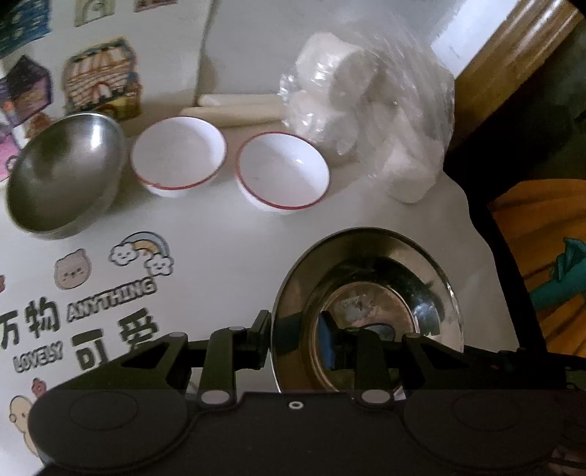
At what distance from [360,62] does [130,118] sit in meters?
0.233

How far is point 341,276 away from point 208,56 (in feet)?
0.809

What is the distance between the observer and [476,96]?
288mm

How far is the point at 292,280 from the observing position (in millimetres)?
166

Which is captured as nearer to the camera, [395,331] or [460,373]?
[460,373]

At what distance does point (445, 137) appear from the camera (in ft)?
0.849

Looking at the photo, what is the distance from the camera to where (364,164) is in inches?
12.01

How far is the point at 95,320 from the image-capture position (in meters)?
0.175

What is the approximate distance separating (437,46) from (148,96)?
415 mm

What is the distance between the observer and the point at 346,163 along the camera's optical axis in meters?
0.314

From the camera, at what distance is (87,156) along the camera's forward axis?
0.608 ft

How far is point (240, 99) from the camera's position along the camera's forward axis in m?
0.274

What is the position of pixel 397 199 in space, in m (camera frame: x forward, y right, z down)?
(0.315, 0.124, -0.064)

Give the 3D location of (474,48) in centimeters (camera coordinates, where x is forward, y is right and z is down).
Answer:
(24.7, 25.8, -29.4)

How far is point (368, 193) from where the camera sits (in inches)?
12.26

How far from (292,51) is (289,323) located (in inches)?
11.16

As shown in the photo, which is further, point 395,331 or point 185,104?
point 185,104

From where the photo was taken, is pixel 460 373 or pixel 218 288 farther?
pixel 218 288

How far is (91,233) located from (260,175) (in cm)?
17.6

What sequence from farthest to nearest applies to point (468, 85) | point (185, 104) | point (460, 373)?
point (468, 85) → point (185, 104) → point (460, 373)

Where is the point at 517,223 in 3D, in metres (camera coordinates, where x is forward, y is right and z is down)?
(0.484, 0.519, -0.065)

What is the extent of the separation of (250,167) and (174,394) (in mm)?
231

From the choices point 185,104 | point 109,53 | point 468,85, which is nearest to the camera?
point 109,53
